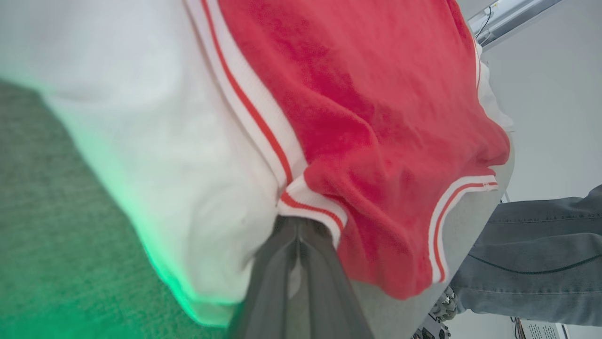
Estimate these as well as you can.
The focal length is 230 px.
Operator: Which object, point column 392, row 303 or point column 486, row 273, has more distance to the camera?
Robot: point column 486, row 273
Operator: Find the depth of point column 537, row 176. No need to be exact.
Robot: around 1110 mm
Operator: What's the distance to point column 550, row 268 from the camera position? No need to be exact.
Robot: around 545 mm
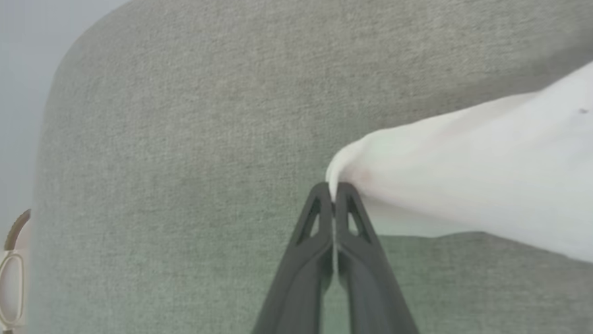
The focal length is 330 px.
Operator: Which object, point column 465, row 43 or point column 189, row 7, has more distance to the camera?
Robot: point column 189, row 7
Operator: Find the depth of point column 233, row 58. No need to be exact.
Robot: around 189 mm
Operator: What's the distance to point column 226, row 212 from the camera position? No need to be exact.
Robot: around 170 mm
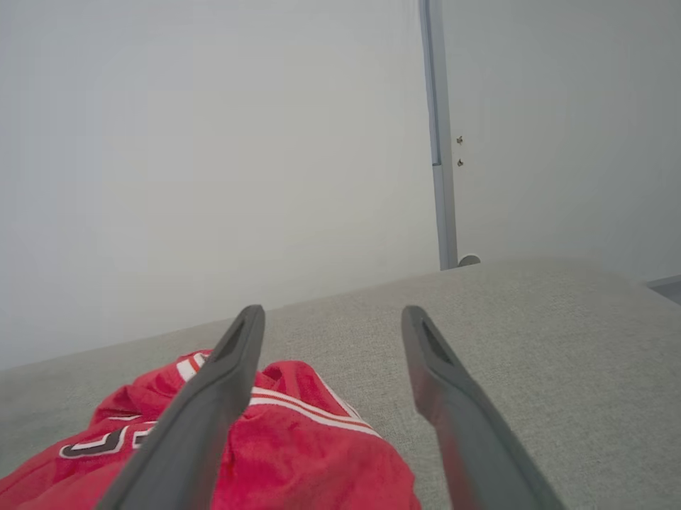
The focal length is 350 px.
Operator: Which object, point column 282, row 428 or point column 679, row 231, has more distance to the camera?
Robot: point column 679, row 231
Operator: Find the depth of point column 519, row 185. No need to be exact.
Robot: around 645 mm
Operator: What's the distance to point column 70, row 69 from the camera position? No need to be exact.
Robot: around 471 mm
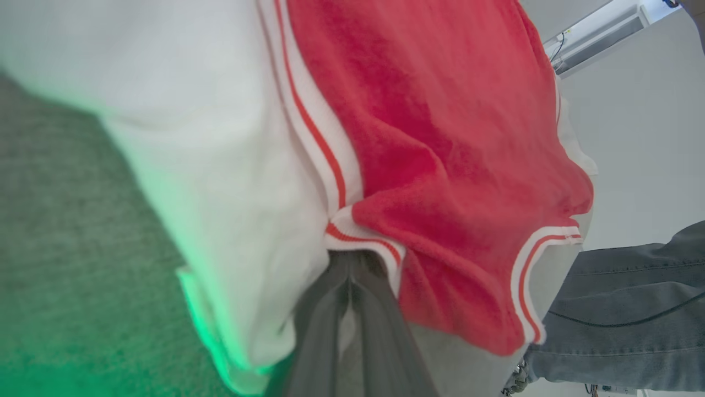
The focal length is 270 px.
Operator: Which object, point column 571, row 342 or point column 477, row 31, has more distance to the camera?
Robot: point column 571, row 342
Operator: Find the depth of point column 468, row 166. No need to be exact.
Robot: around 151 mm
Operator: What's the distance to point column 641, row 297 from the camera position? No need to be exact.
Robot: around 581 mm
